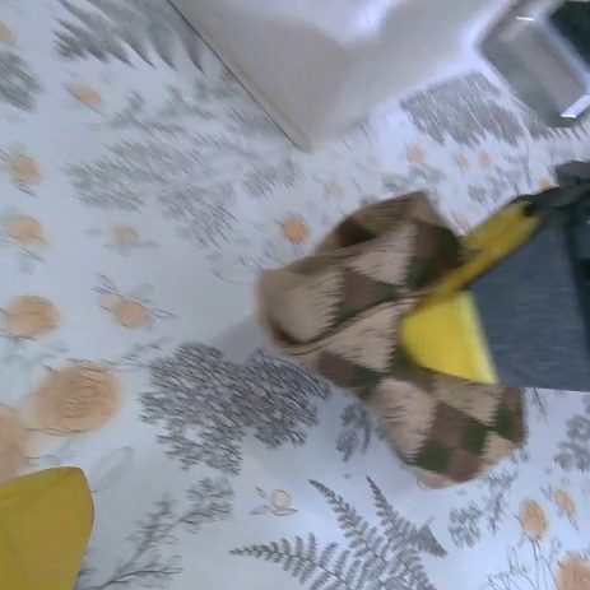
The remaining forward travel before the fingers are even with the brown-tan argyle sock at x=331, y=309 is 7.6 centimetres.
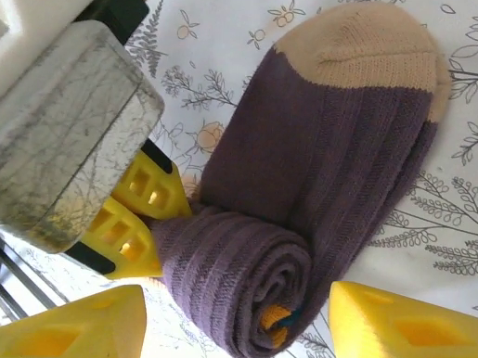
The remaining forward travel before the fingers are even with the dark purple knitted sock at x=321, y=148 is 6.3 centimetres.
